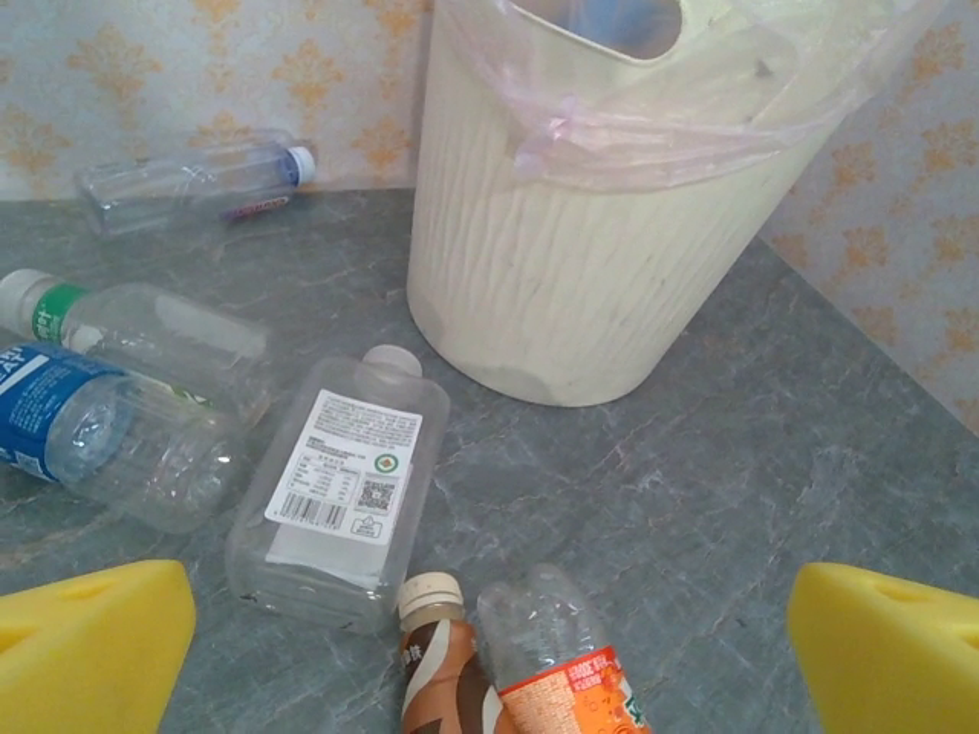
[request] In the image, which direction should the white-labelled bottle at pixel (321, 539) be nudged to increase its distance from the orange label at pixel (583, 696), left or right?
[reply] left
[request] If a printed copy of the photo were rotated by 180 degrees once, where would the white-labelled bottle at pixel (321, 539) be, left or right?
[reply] right
